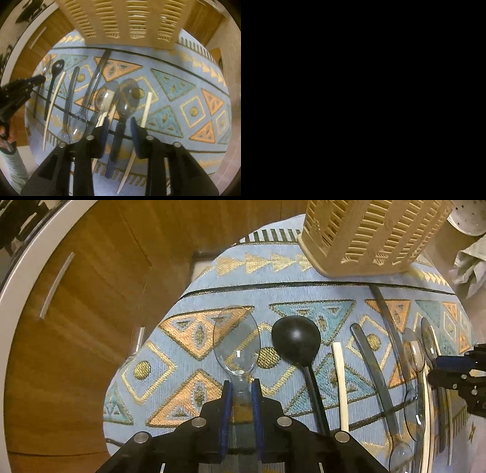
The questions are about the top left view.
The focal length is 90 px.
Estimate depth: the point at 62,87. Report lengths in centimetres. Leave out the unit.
16
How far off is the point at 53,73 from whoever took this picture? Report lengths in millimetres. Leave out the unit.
165
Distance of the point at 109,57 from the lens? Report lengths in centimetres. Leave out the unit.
15
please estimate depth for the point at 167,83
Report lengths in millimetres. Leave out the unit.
130
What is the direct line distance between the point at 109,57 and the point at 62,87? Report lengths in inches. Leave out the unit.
4
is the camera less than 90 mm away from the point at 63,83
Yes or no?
No
